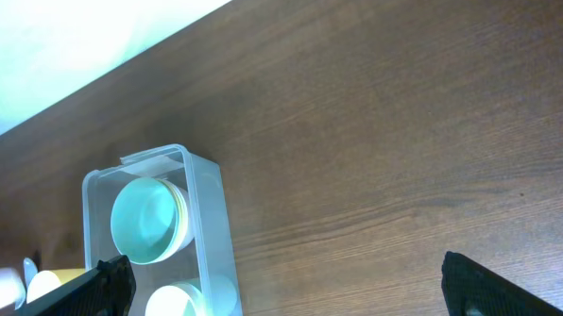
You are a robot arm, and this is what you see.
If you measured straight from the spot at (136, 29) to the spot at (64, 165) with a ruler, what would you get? 0.309 m
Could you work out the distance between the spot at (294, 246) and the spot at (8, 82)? 0.614 m
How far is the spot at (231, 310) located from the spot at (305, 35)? 0.408 m
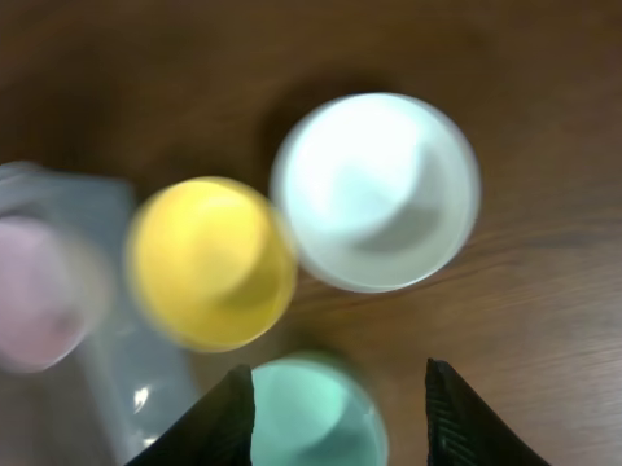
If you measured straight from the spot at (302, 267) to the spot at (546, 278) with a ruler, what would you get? 0.172 m
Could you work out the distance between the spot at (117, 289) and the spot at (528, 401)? 0.324 m
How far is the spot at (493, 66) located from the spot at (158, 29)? 0.248 m
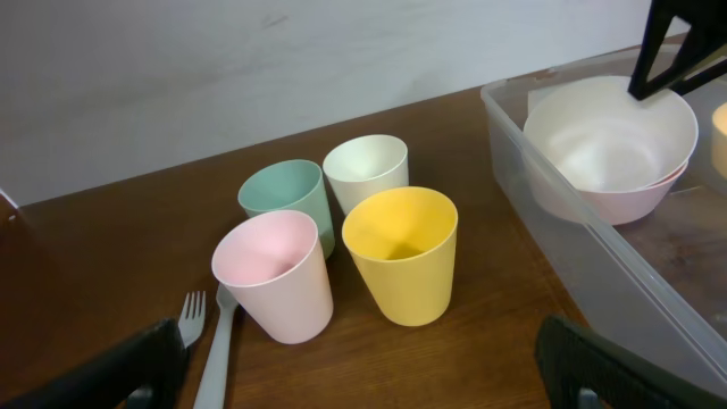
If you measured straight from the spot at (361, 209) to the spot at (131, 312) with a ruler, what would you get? 0.267 m
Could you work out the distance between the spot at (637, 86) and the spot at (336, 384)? 0.331 m
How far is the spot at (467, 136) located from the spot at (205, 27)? 0.405 m
